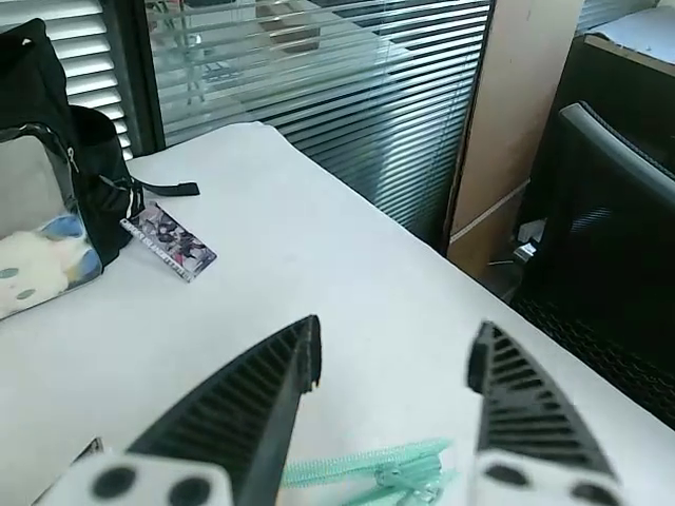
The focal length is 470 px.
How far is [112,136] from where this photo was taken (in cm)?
49.4

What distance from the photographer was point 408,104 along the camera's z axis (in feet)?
3.460

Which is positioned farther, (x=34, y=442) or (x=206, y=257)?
(x=206, y=257)

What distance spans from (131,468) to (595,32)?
5.131 feet

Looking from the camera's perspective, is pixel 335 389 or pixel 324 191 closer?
pixel 335 389

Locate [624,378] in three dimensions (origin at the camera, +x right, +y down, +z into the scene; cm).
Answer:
(37.7, 17.1, 64.9)

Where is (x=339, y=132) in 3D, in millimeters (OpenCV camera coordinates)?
(-18, -246, 964)

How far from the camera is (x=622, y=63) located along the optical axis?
4.297 feet

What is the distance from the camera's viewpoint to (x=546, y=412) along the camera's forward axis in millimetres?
94

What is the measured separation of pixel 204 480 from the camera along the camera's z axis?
2.90 inches

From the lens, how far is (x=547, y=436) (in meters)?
0.087

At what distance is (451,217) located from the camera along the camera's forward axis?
49.75 inches

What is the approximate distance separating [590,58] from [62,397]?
146.3cm

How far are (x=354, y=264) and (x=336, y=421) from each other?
204 mm

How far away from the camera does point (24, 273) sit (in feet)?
1.477

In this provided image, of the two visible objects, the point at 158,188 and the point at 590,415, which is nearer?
the point at 590,415

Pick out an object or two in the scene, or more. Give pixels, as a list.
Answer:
- teal zip (369, 468)

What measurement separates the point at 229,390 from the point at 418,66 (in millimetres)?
1017
